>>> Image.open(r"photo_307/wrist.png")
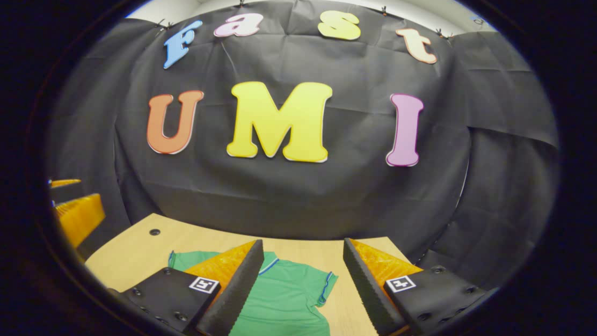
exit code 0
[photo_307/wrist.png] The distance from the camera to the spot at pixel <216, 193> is 0.606 m.
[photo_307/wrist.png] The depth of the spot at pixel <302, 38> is 0.545 m.
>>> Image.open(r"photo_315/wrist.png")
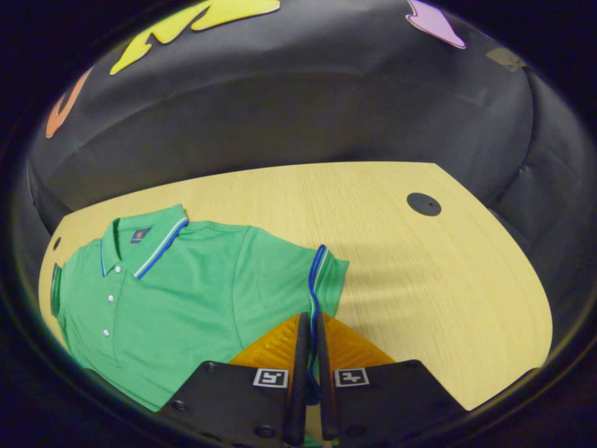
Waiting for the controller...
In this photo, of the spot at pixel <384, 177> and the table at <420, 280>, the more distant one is the spot at pixel <384, 177>.
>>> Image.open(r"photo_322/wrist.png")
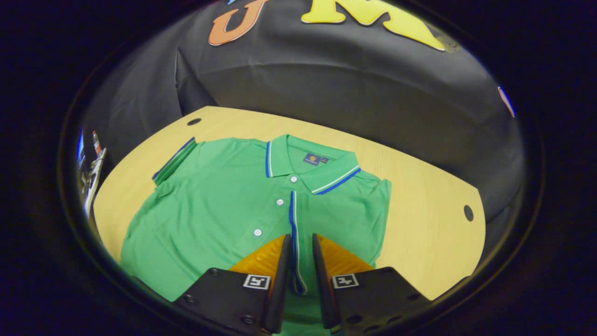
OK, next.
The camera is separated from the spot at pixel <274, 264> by 0.089 m.
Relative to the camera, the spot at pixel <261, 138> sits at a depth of 0.322 m.
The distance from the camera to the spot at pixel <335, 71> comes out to 0.267 m.
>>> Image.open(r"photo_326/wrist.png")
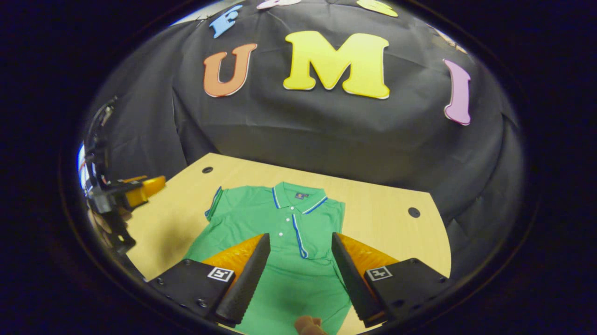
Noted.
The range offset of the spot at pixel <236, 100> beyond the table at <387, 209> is 0.094 m.
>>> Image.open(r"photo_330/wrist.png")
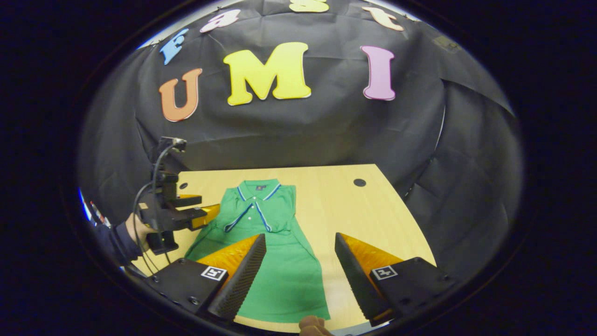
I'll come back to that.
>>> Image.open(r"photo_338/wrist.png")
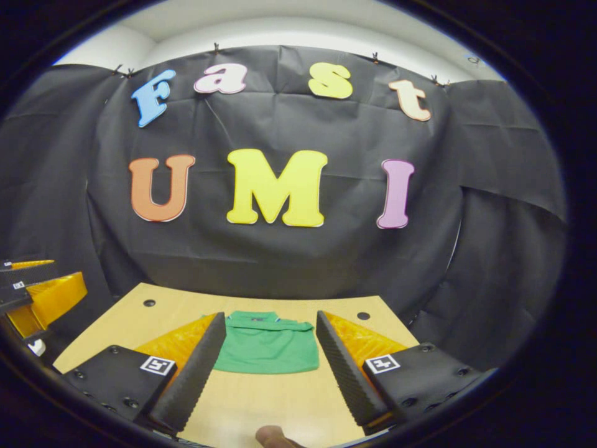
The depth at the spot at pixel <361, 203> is 0.750 m.
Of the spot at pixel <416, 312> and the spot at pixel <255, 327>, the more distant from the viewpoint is the spot at pixel <416, 312>.
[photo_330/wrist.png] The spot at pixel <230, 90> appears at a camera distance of 0.511 m.
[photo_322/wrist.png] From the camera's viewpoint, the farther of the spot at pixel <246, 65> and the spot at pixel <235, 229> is the spot at pixel <246, 65>.
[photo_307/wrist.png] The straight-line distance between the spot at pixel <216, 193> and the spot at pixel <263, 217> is 0.213 m.
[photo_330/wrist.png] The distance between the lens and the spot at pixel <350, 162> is 0.718 m.
